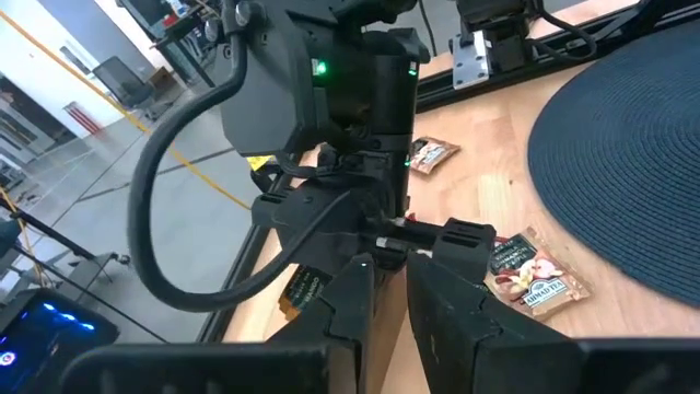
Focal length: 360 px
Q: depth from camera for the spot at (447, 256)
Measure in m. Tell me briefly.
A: The distance between the lens and the spot at (447, 256) is 0.221 m.
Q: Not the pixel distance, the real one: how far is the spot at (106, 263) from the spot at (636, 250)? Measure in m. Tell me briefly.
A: distance from the spot at (106, 263) to the spot at (636, 250) is roughly 2.918 m
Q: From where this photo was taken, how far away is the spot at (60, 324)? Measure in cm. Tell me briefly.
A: Looking through the camera, the spot at (60, 324) is about 188.2 cm away.
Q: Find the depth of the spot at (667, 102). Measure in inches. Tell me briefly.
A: The camera is separated from the spot at (667, 102) by 13.7 in.
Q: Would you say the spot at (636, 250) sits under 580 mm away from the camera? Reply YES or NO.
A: YES
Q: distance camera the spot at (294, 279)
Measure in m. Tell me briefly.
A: Along the camera's viewing axis, the spot at (294, 279) is 0.306 m out.
